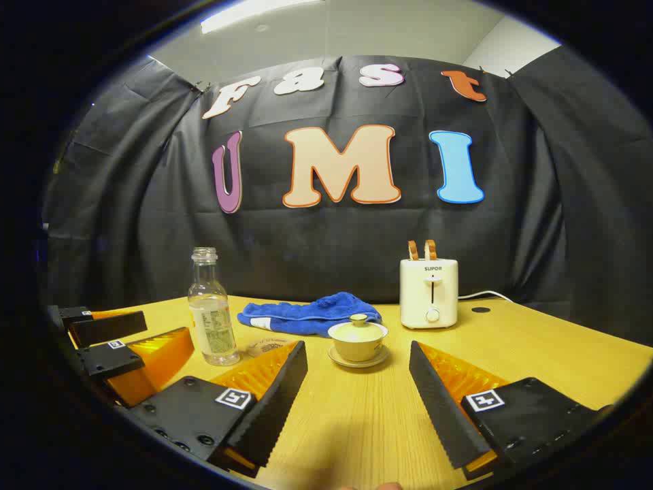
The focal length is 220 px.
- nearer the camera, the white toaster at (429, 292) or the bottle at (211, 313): the bottle
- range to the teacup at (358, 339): 0.275m
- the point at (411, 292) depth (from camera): 0.428m
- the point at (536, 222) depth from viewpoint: 0.477m
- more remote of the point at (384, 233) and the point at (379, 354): the point at (384, 233)
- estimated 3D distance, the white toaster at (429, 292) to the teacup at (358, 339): 0.219m
